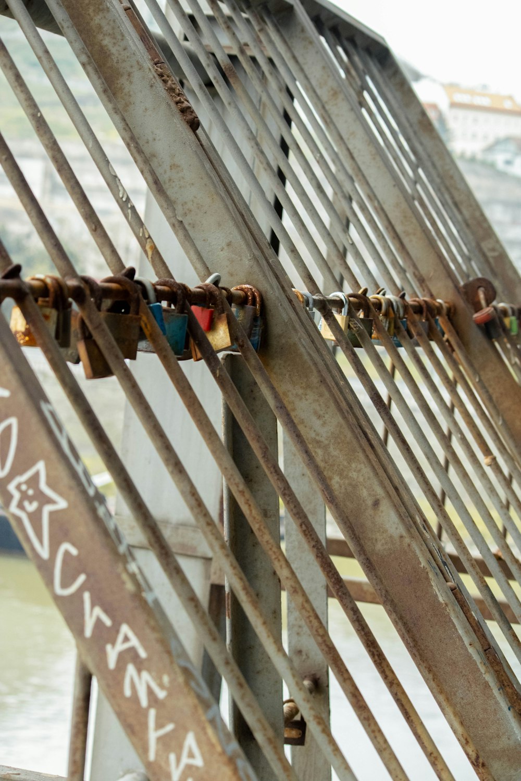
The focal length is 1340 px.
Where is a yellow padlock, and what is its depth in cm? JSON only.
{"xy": [337, 316], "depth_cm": 152.5}
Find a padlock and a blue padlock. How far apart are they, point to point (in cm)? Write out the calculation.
Padlock: at (116, 326), depth ≈ 112.4 cm
Blue padlock: at (154, 311), depth ≈ 115.5 cm
Offset across the image ≈ 3.2 cm
Depth offset = 115.5 − 112.4 = 3.1 cm
Distance = √(offset across the image² + depth offset²) = √(3.2² + 3.1²) = 4.5 cm
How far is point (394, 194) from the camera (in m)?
1.909
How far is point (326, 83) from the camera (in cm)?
189.9
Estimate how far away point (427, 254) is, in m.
1.874
